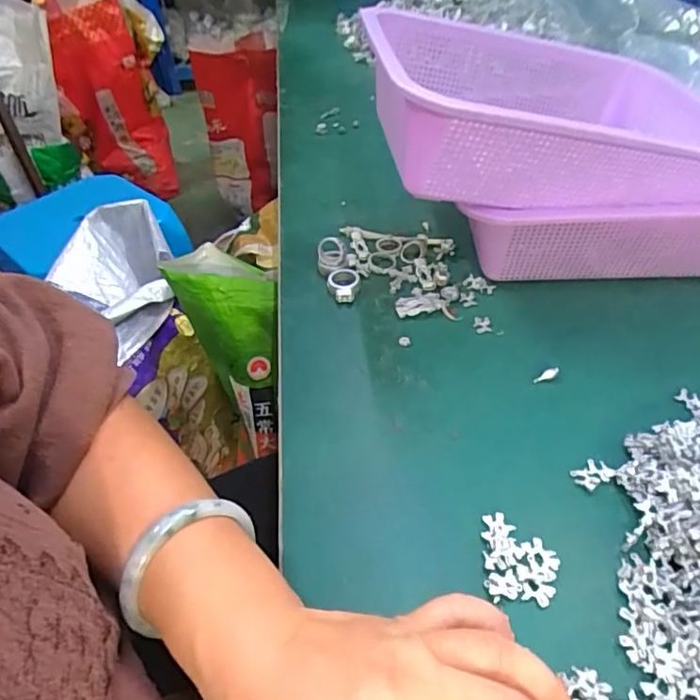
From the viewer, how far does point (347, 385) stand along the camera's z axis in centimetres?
36.4

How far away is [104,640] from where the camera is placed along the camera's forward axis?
0.200 meters

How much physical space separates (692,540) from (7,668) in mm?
283

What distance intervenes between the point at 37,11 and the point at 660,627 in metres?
1.590

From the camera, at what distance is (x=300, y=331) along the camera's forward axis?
0.403m

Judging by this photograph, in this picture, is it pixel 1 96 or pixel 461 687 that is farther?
pixel 1 96

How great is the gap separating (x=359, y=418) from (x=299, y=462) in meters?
0.050

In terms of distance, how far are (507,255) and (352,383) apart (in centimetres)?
15.4

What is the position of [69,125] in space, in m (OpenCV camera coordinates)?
(-0.854, -0.682, 1.625)

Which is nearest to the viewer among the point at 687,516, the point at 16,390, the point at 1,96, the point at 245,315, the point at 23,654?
the point at 23,654

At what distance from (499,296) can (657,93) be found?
222 millimetres

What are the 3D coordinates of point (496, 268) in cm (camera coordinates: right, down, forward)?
(11.5, -6.4, 41.8)

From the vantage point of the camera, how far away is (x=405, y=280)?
43.8cm

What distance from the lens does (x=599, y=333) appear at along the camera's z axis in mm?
389

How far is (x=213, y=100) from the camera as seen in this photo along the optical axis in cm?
139.5

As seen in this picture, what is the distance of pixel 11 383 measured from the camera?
0.235 metres

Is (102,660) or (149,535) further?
(149,535)

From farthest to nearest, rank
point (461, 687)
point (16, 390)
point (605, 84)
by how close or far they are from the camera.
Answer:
point (605, 84) → point (16, 390) → point (461, 687)

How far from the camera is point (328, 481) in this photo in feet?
1.029

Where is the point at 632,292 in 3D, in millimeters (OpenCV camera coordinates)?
(225, -46, 425)

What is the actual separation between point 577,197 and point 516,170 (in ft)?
0.166

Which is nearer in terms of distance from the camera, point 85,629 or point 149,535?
point 85,629

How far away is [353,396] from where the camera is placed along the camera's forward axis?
359 mm
